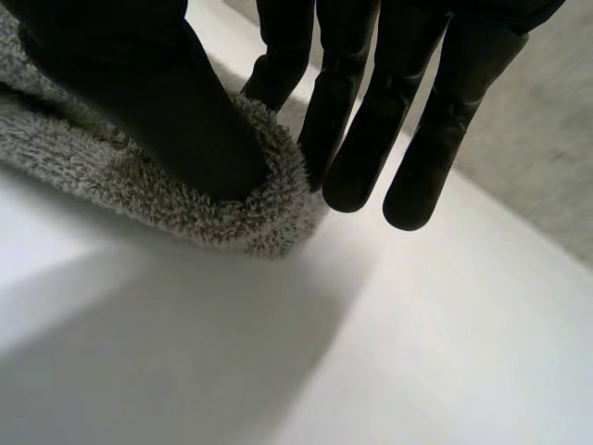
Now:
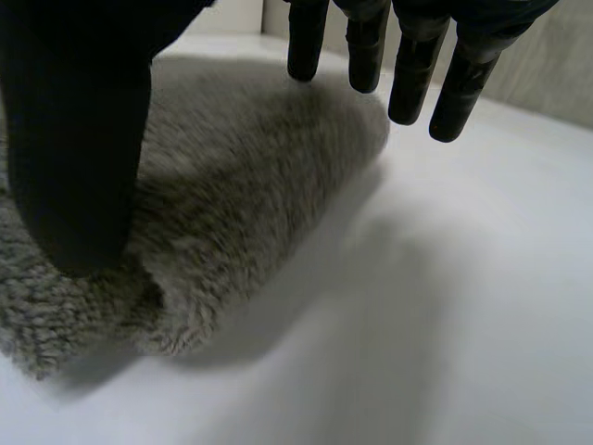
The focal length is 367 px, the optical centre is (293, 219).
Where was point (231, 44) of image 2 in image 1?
out of view
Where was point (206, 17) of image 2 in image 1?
out of view
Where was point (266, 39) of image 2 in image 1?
out of view
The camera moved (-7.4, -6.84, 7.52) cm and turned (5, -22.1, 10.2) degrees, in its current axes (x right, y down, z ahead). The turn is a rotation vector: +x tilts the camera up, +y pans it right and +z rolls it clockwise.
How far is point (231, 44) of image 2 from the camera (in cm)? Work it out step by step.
Match in image 1: out of view, so can't triangulate
Depth by eye: about 72.1 cm
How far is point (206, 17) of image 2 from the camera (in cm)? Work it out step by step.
Match in image 1: out of view, so can't triangulate
Depth by eye: about 75.2 cm
